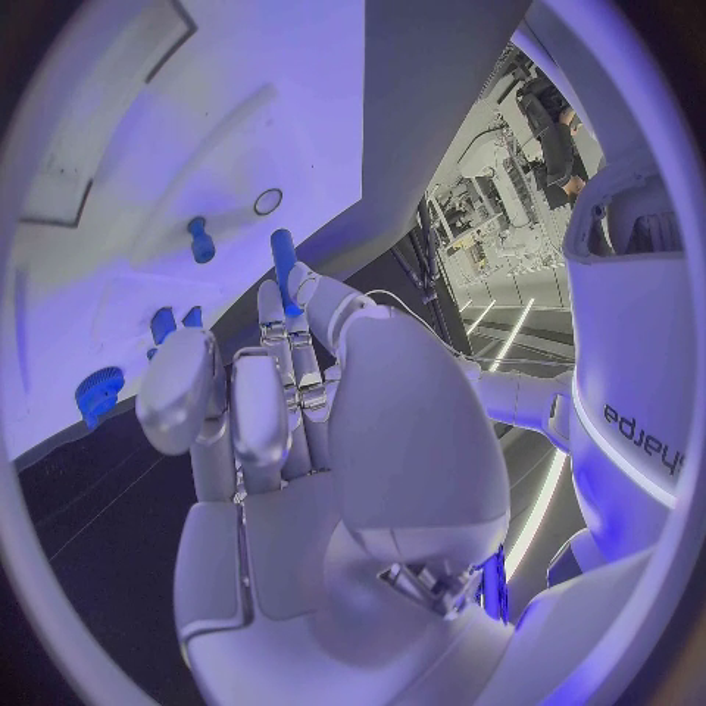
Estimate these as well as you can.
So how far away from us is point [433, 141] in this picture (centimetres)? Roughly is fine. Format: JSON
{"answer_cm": 16}

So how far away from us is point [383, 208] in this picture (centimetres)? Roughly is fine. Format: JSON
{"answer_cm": 28}

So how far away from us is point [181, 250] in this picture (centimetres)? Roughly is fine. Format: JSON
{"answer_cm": 10}

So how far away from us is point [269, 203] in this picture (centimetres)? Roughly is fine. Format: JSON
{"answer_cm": 12}

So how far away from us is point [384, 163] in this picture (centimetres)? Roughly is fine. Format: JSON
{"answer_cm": 17}

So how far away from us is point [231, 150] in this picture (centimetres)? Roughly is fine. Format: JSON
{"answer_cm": 7}

